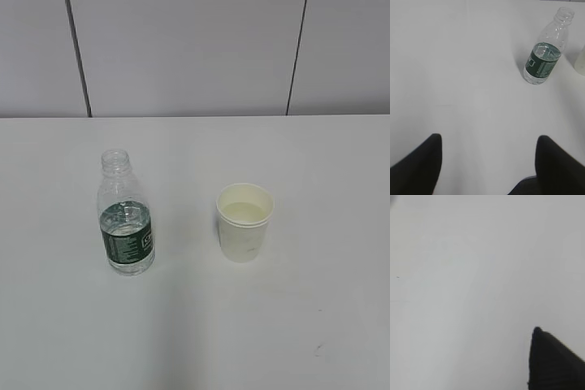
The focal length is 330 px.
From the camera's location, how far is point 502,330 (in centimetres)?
38.6

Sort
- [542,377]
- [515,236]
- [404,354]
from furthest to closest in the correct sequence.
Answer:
[515,236] → [404,354] → [542,377]

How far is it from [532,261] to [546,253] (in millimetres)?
25

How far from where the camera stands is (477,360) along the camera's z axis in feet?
1.191

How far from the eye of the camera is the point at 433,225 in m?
0.465

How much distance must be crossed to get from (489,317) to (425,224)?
0.173 meters

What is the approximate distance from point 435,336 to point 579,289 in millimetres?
189

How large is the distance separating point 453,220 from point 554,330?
21.1cm

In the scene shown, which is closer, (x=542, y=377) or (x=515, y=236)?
(x=542, y=377)

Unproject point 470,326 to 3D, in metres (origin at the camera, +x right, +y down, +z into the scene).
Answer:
(-0.020, 0.040, 0.384)

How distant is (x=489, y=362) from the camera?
36.3 cm

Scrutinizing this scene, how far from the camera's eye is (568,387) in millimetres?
91

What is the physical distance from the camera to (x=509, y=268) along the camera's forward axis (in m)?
0.435

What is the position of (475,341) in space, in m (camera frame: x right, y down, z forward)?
(-0.013, 0.056, 0.375)

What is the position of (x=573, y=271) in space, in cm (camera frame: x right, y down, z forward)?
(11.1, -2.8, 44.1)

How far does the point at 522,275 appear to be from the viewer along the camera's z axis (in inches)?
16.95

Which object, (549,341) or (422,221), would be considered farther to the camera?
(422,221)

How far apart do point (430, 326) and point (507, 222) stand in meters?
0.198

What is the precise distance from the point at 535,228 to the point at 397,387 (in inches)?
11.32

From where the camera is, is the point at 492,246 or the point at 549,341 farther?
the point at 492,246

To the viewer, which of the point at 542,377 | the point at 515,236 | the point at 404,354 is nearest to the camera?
the point at 542,377

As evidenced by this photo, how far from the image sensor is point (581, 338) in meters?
0.390

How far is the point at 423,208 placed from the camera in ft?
1.577
